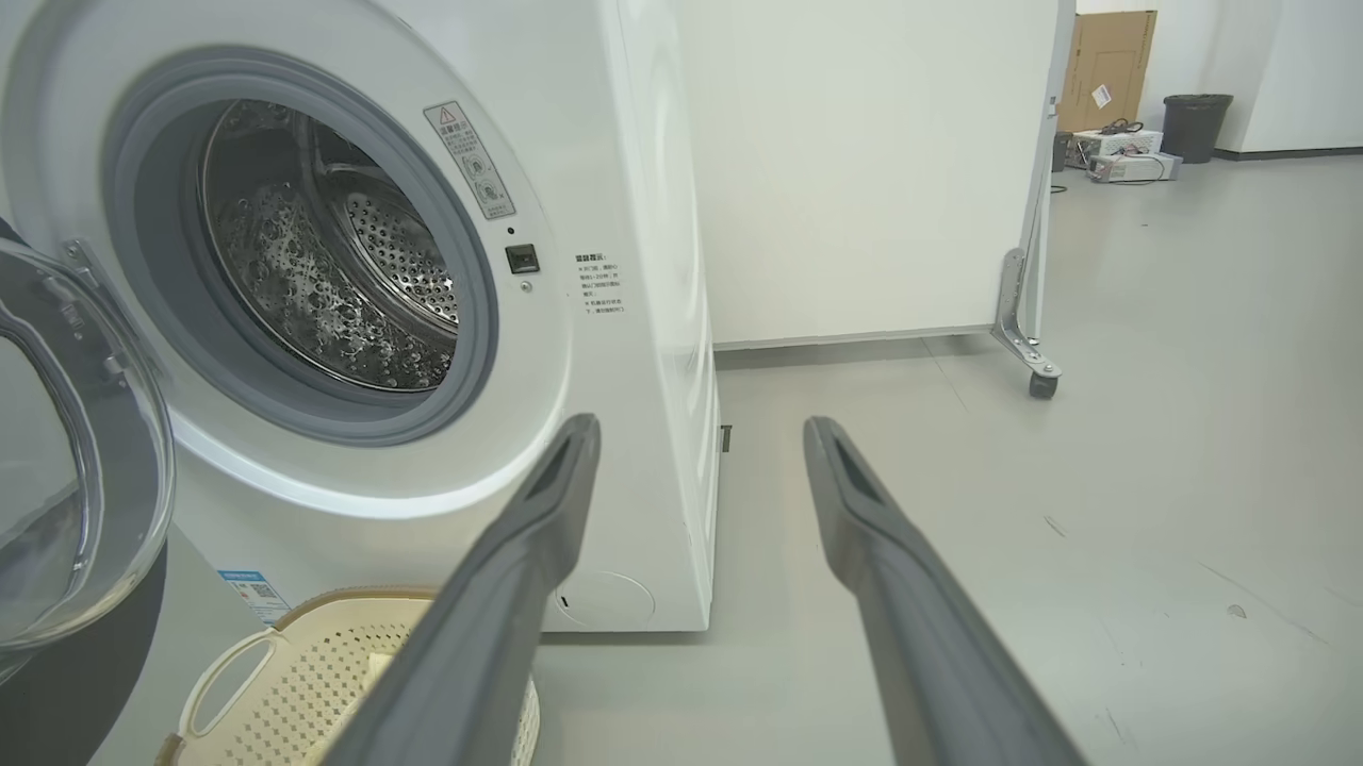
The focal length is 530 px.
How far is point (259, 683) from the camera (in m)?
0.471
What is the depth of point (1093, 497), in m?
0.692
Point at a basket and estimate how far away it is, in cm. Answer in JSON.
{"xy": [310, 661], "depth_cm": 51.6}
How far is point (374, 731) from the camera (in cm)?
5.3
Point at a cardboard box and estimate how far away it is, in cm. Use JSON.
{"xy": [1107, 53], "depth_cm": 212.1}
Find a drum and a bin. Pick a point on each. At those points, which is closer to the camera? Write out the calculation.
Drum: at (331, 278), depth ≈ 65.5 cm
Bin: at (1196, 122), depth ≈ 215.2 cm
Compare the depths: 65.5 < 215.2
Answer: drum
